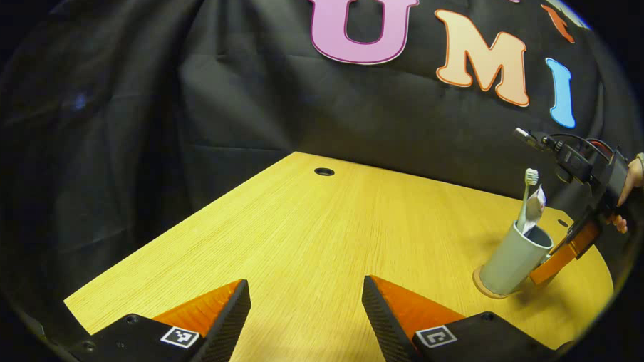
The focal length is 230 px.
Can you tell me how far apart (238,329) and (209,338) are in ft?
0.128

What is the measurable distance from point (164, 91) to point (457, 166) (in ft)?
3.147

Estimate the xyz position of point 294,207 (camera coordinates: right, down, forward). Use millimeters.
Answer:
(-48, 54, 399)

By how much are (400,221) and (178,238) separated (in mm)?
370

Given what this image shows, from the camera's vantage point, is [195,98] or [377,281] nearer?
[377,281]

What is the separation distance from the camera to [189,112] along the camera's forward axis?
2.074 ft

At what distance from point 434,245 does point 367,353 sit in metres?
0.236

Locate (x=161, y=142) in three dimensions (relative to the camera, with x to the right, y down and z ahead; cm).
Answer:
(-52.3, -14.7, 60.4)

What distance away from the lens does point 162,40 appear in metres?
0.434

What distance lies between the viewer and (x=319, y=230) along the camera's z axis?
0.342m

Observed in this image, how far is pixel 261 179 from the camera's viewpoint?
49.9 cm

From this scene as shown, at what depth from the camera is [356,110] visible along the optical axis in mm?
612

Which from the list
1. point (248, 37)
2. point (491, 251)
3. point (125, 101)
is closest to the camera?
point (491, 251)

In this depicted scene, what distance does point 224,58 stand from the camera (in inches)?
22.13

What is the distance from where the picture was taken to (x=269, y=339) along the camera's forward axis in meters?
0.155

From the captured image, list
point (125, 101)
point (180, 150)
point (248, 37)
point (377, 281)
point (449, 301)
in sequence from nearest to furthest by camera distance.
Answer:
point (377, 281) → point (449, 301) → point (125, 101) → point (248, 37) → point (180, 150)

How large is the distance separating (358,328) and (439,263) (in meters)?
0.179

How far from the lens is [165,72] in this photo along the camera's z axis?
0.513m

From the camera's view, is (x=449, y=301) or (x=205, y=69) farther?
(x=205, y=69)

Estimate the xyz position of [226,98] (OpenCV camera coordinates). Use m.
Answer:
(-0.283, -0.285, 0.606)

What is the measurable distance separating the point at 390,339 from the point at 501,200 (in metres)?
0.744

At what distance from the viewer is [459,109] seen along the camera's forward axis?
1.792 ft

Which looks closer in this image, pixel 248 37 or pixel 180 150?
pixel 248 37
